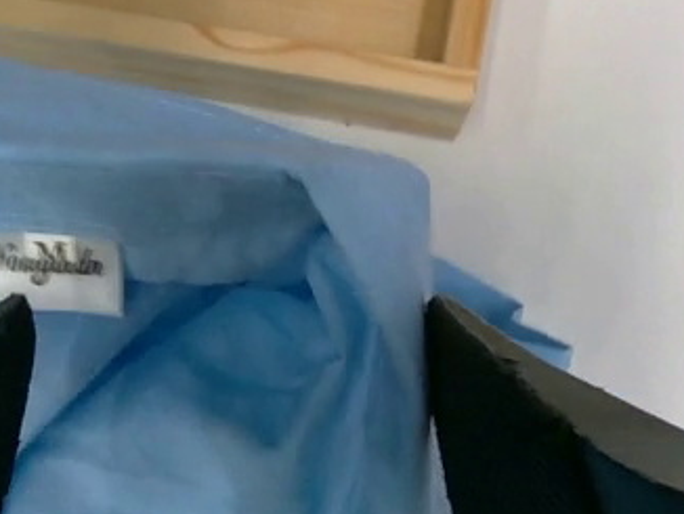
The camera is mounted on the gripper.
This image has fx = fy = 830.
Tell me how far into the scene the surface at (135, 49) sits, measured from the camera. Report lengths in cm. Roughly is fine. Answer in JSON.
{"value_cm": 36}
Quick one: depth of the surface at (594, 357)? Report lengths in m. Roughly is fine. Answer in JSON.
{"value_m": 0.39}
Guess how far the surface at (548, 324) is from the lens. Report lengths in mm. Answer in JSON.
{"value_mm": 392}
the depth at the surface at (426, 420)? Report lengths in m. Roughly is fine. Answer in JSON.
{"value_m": 0.15}
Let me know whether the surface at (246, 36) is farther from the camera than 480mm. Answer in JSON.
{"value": false}
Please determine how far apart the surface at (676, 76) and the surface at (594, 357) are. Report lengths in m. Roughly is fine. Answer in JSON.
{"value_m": 0.14}
